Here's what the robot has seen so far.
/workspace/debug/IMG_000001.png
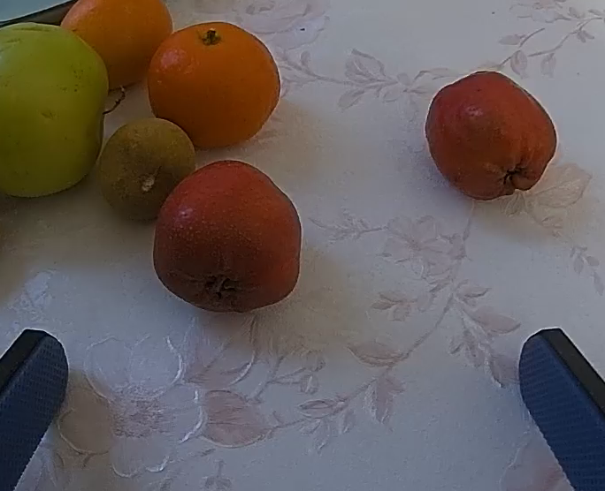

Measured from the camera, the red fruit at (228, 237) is 11 cm away.
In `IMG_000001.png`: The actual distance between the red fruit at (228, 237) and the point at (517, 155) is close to 7 cm.
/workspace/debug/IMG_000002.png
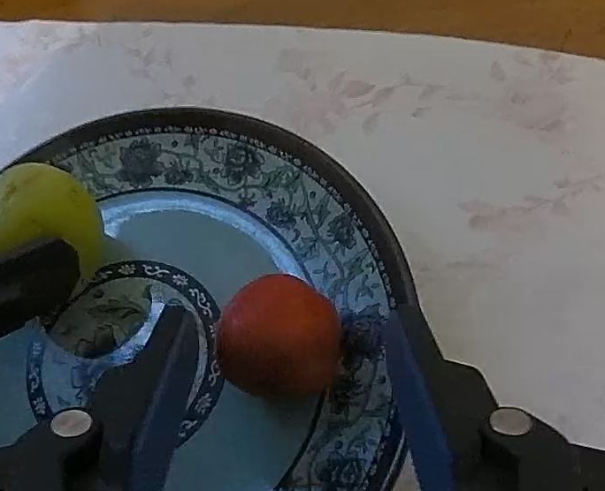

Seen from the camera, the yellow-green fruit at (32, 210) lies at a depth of 14 cm.
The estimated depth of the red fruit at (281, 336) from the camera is 13 cm.
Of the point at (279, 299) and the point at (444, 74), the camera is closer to the point at (279, 299).
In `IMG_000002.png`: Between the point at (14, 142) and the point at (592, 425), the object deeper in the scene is the point at (14, 142).
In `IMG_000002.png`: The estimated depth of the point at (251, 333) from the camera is 13 cm.
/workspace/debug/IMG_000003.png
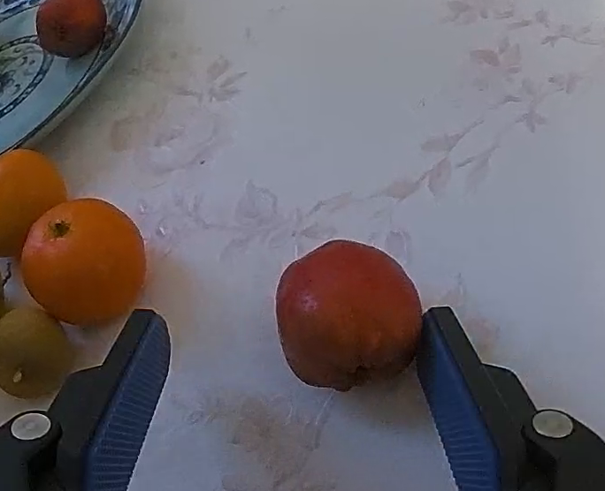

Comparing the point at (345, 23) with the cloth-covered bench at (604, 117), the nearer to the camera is the cloth-covered bench at (604, 117).
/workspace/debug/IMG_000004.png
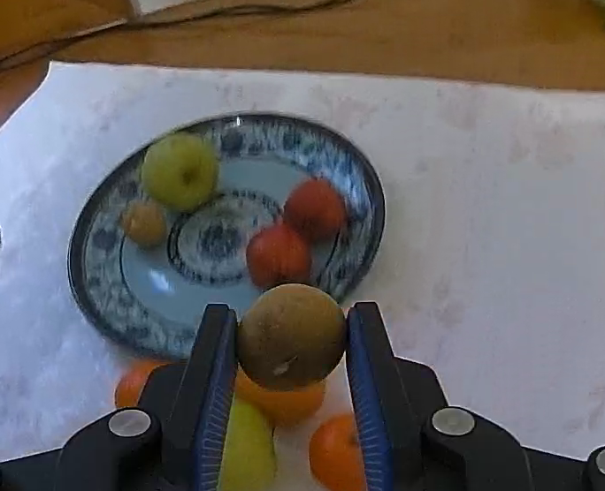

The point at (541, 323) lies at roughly 24 cm from the camera.
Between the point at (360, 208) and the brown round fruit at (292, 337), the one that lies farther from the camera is the point at (360, 208).
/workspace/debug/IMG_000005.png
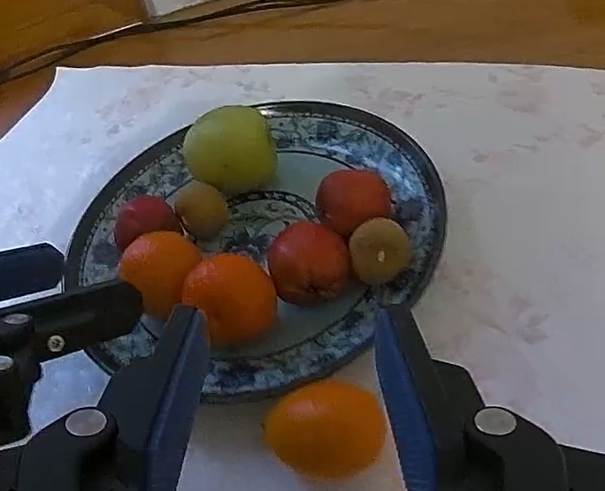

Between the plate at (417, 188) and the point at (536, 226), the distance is 6 cm.
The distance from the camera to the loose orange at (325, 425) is 16 cm.
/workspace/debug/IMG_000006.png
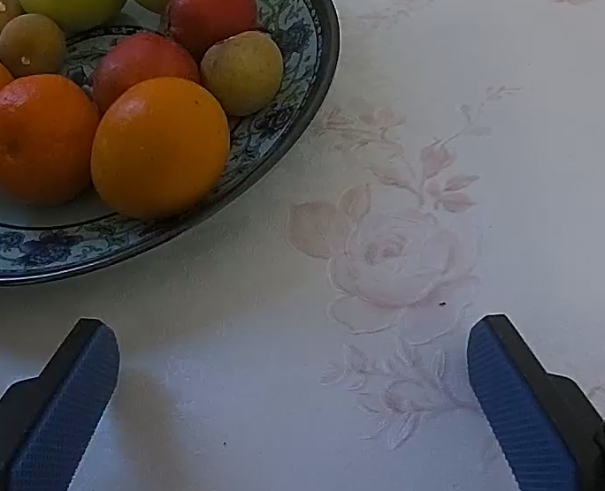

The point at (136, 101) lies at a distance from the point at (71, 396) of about 7 cm.
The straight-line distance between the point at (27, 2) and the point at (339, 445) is 18 cm.
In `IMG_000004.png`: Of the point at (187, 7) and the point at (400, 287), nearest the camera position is the point at (400, 287).
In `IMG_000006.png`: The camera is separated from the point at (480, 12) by 20 cm.
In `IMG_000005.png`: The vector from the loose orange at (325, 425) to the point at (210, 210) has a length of 12 cm.
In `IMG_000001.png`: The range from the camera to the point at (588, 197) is 14 cm.
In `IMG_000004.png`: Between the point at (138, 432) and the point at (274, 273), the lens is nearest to the point at (138, 432).
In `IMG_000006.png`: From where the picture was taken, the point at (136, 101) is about 12 cm away.
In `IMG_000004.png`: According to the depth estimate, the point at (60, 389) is 25 cm from the camera.
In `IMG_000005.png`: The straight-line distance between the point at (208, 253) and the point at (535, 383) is 15 cm.
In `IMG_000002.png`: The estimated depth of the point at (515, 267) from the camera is 16 cm.
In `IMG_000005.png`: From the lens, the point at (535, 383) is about 18 cm away.
